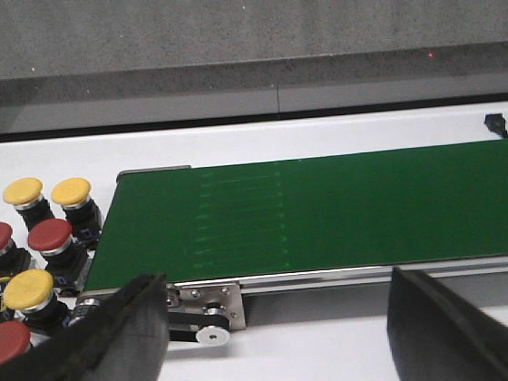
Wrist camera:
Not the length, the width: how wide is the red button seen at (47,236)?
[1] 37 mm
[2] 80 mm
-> [1] 37 mm
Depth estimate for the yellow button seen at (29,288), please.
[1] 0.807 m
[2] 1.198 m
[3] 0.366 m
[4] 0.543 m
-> [3] 0.366 m
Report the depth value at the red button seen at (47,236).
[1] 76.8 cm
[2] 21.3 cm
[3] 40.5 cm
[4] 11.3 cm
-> [3] 40.5 cm
